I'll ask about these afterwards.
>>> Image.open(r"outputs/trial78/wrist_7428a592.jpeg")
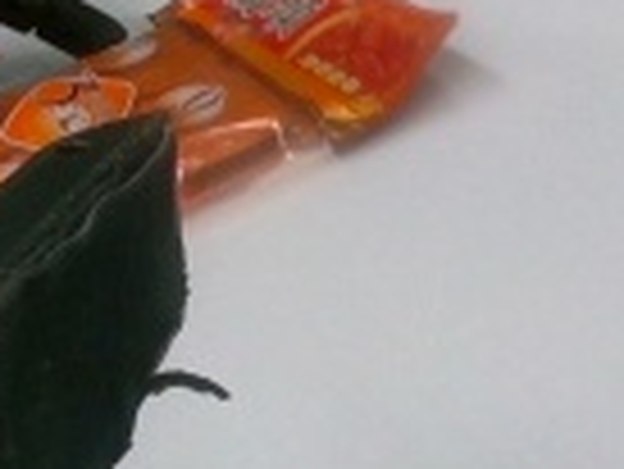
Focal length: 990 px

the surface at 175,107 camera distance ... 18 inches
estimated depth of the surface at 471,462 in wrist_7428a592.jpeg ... 12 inches
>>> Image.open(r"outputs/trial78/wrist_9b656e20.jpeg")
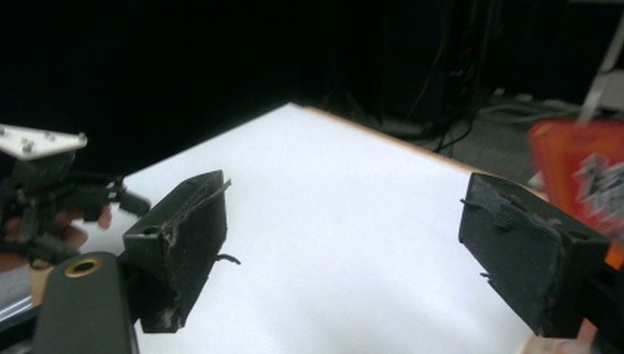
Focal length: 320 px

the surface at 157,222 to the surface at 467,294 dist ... 13 inches
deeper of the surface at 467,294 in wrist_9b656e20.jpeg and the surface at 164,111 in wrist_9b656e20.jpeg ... the surface at 164,111 in wrist_9b656e20.jpeg
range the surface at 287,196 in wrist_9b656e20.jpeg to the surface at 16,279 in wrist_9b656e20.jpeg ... 57 inches
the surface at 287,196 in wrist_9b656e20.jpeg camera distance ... 19 inches
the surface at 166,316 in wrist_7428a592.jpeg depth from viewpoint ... 4 inches
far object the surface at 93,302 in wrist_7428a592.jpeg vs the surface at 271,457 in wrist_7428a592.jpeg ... the surface at 271,457 in wrist_7428a592.jpeg
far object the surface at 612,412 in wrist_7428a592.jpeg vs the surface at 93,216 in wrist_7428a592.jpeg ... the surface at 612,412 in wrist_7428a592.jpeg
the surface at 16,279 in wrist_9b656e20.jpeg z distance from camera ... 50 inches
